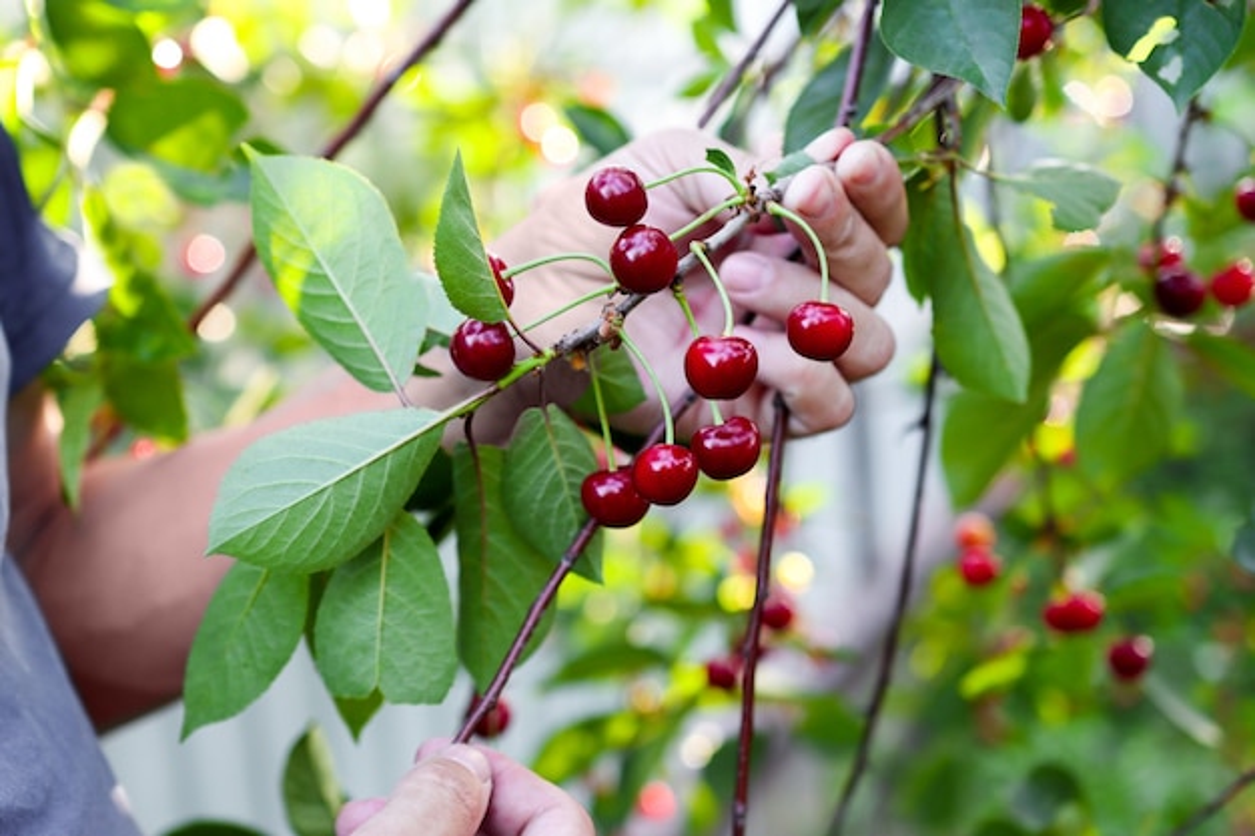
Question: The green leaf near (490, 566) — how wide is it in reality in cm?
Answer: 2.8 cm

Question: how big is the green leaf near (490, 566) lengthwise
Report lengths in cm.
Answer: 7.2 cm

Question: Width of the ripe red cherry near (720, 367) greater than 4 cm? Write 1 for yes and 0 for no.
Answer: 0

